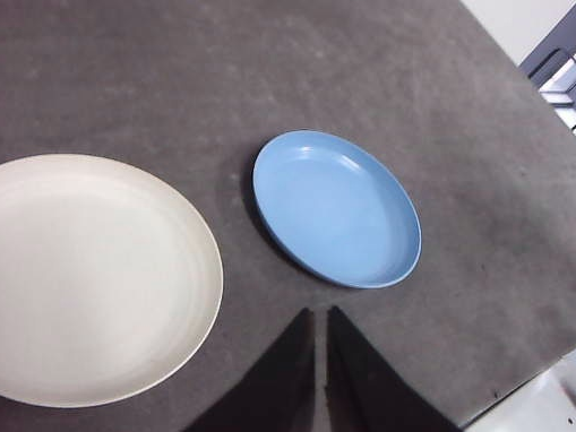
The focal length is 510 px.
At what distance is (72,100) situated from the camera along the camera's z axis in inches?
19.40

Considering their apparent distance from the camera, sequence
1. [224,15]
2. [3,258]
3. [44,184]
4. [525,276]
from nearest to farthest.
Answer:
[3,258] < [44,184] < [525,276] < [224,15]

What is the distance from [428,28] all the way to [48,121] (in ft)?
2.45

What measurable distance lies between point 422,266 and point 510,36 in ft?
3.77

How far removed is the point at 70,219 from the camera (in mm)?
422

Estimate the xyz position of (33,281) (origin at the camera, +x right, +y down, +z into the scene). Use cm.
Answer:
(-18.1, 4.6, 38.4)

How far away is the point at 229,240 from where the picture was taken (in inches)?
18.73

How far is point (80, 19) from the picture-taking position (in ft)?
1.84

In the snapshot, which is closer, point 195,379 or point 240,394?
point 240,394

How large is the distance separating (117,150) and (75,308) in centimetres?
15.9

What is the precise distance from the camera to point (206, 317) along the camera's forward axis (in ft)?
1.32

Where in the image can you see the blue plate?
(336,207)

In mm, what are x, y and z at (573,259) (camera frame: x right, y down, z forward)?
(407, 62, 714)

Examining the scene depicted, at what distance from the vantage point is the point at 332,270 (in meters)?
0.50

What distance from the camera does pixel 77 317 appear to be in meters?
0.38

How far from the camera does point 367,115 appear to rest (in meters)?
0.70

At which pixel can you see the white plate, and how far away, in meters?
(69, 273), 0.398 meters

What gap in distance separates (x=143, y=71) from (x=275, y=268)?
25.8 cm

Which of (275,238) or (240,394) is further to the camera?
(275,238)
